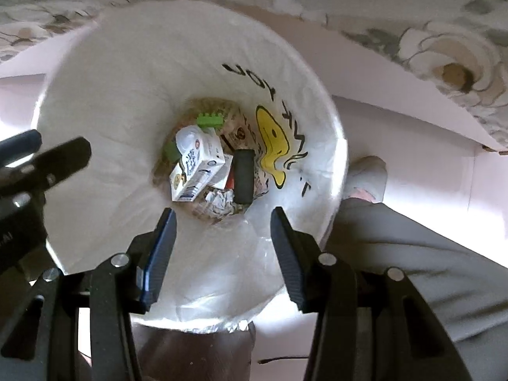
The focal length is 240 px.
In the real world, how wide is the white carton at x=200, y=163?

60 mm

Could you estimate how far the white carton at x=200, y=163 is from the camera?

332 mm

